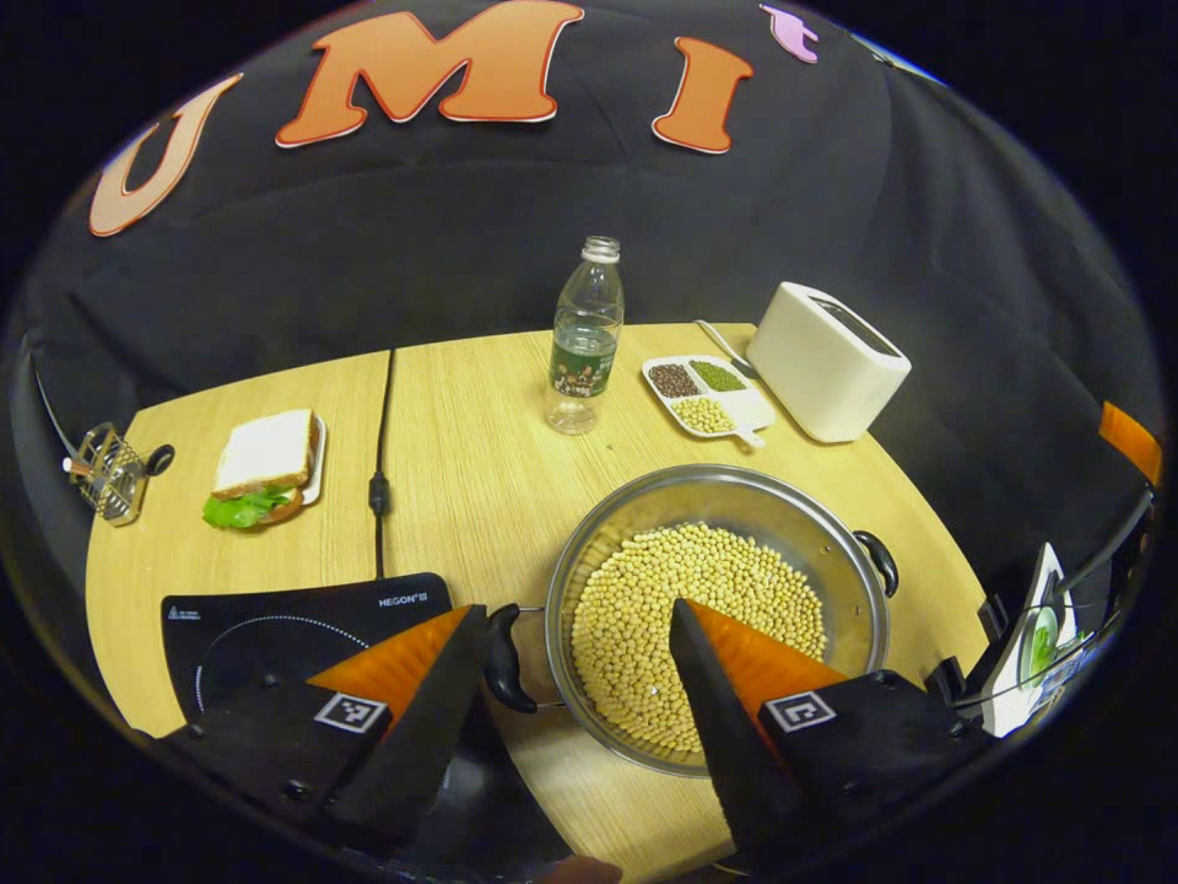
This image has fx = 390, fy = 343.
Wider than 3 cm? I mean the bottle. Format: JSON
=> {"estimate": true}
Could you estimate how far the pot handle at (870,542) is from the camera, in cm? Format: JSON
=> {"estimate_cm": 28.4}
